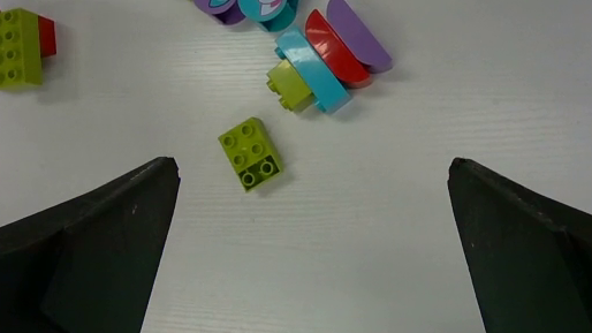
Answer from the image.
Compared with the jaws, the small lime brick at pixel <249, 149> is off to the left.
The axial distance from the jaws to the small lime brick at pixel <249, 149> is one hundred twelve millimetres.
